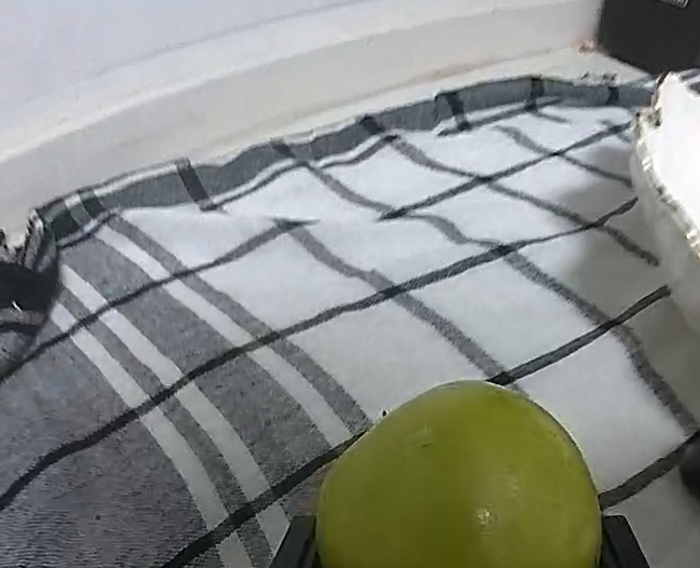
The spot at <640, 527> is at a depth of 7.2 inches.
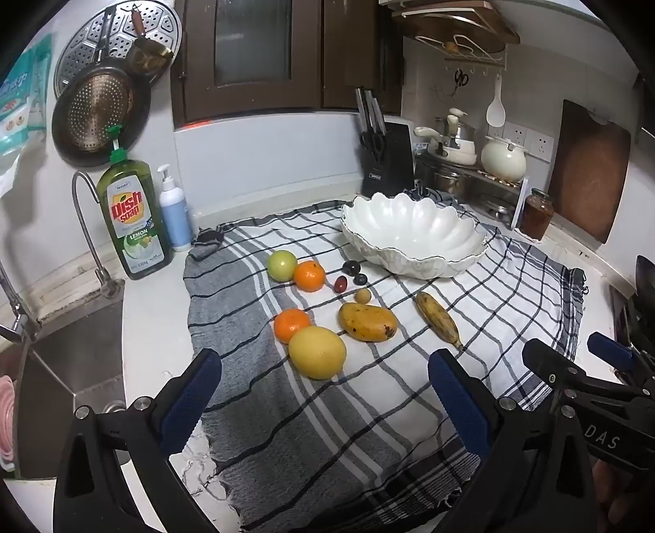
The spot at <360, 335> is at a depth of 11.6 inches.
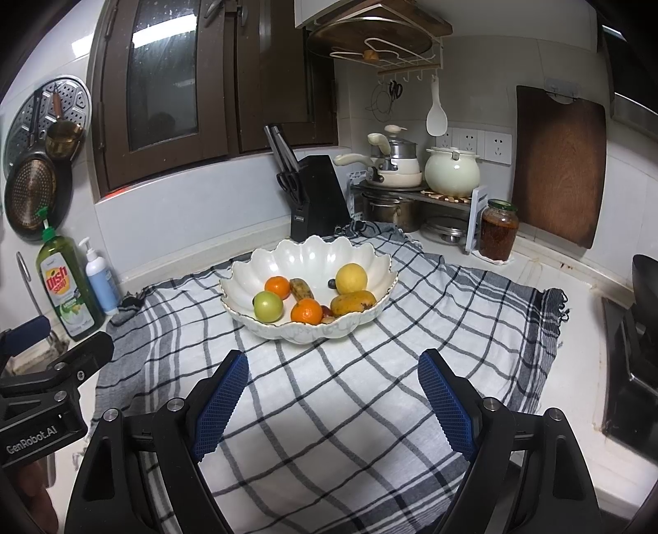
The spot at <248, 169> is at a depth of 23.3 inches.
